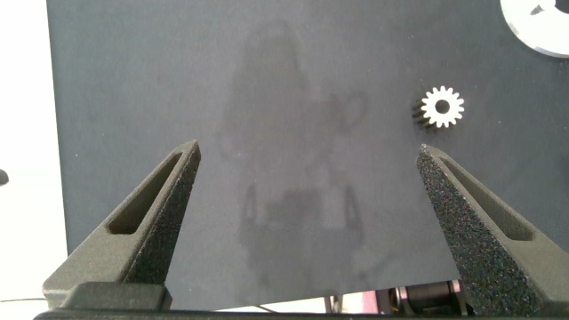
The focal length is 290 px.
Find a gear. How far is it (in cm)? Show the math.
Position in the image: (429, 115)
Edge pixels: (430, 126), (453, 91)
Span in the image = sqrt((453 - 430)^2 + (126 - 91)^2) = 42 px
Actual span: about 4.2 cm
Distance from the camera = focal length * actual span / span in the image = 290 * 4.2 / 42 = 29.0 cm
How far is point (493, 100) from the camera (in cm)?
31.4
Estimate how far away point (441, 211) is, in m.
0.105
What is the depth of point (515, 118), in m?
0.312
